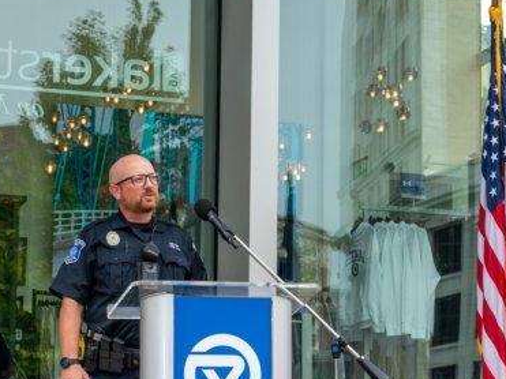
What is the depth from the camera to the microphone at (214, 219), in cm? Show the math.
Opposite edges: (196, 200), (238, 247)
Physical size parallel to the image plane ≈ 29.1 cm
Size in pixels = √((238 - 196)² + (247 - 200)²) = 63 px
Focal length ≈ 1260 px
Distance = focal length × physical size / size in pixels = 1260 × 29.1 / 63 = 582.0 cm
